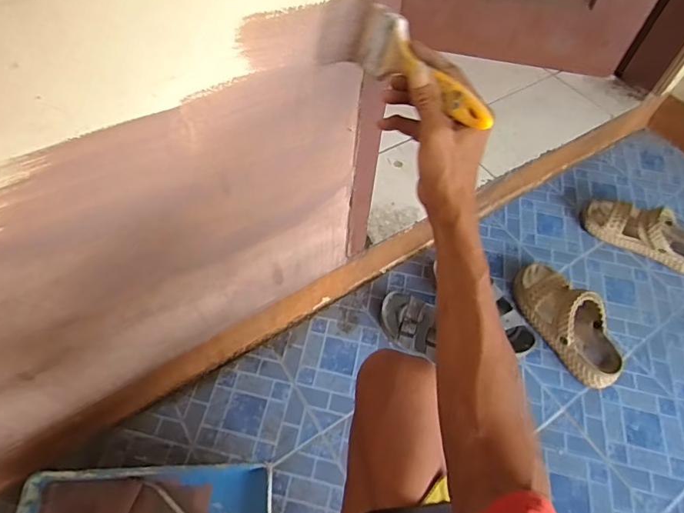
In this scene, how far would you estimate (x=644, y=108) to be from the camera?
3.957 ft

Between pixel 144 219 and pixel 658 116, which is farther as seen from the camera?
pixel 658 116

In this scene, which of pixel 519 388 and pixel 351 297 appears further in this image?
pixel 351 297

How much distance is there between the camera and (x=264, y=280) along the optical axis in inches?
28.76

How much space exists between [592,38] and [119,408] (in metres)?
1.360

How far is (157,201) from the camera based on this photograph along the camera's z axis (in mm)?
477

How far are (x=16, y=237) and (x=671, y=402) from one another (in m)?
1.077

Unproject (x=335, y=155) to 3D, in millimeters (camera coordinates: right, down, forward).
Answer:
(-10, -136, 586)

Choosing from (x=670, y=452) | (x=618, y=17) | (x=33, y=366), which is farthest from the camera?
(x=618, y=17)

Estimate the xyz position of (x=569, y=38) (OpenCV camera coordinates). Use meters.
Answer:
(0.592, -0.571, 1.137)

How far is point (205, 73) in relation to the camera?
389 millimetres

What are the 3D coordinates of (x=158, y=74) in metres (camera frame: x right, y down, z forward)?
(-0.157, -0.157, 0.365)

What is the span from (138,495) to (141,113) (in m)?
0.624

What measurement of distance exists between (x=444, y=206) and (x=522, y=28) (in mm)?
1016

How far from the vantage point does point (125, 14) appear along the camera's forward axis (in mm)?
316

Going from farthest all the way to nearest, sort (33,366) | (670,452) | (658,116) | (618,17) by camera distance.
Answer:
(658,116)
(618,17)
(670,452)
(33,366)

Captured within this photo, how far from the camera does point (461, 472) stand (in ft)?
1.210

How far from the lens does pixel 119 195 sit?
44.2cm

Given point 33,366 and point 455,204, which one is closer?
point 455,204

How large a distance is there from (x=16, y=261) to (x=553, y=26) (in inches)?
49.49

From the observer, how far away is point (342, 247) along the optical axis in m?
0.800

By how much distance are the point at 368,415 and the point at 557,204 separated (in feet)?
2.716

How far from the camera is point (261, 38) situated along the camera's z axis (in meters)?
0.394
